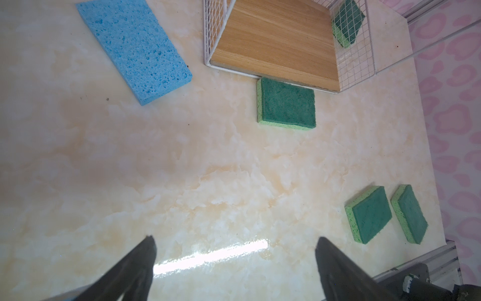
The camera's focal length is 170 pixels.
Question: Euclidean distance, fingertips → the blue sponge at pixel (122, 23)?
Answer: 26.3 cm

Question: For the TCP to reach the green sponge at pixel (286, 108), what translation is needed in the TCP frame?
Answer: 8.7 cm right, 1.8 cm up, 22.3 cm forward

